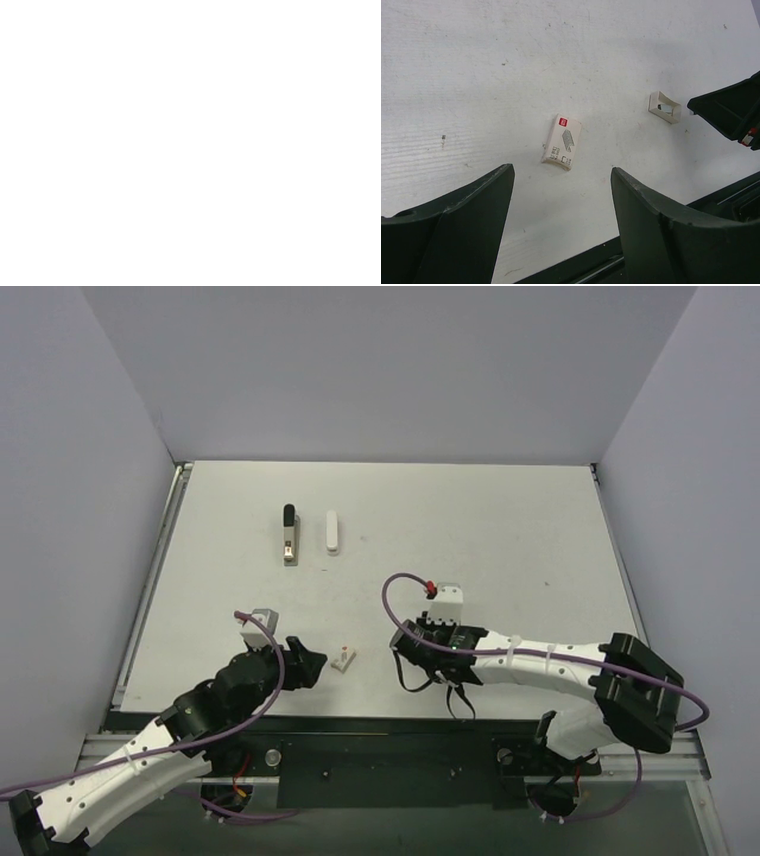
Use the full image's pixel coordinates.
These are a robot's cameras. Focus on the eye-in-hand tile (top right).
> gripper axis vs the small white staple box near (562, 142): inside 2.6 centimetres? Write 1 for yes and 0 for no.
0
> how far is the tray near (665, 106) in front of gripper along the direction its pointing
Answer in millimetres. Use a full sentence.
The fingertips would come level with the tray near (665, 106) after a forward move of 186 millimetres.
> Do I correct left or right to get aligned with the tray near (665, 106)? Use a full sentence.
With the gripper as reference, the tray near (665, 106) sits to the right.
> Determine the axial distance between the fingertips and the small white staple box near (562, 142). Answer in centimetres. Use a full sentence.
For the fingertips to be even with the small white staple box near (562, 142), the arm must advance 7.3 centimetres.
